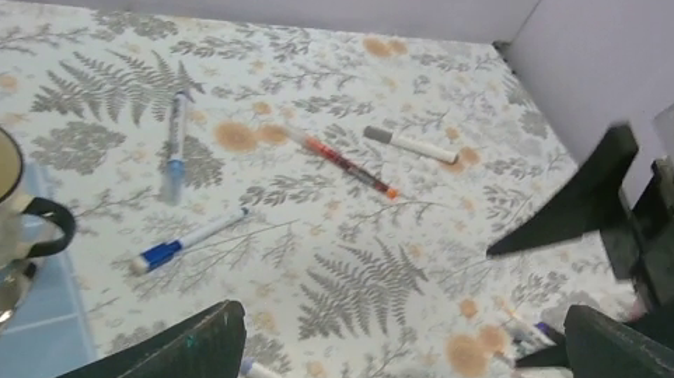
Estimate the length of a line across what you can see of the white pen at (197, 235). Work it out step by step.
Real size ≈ 11.0 cm
Edge pixels: (132, 268), (247, 211)
Size in the image = √((247 − 132)² + (268 − 211)²) = 128 px
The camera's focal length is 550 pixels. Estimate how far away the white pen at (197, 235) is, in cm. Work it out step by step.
Distance = focal length × real size / size in the image = 550 × 11.0 / 128 = 47.3 cm
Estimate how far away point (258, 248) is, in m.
0.488
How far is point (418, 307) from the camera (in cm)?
53.4
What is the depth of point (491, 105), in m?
0.808
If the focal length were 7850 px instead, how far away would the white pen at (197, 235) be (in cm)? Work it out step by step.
Distance = focal length × real size / size in the image = 7850 × 11.0 / 128 = 674.6 cm
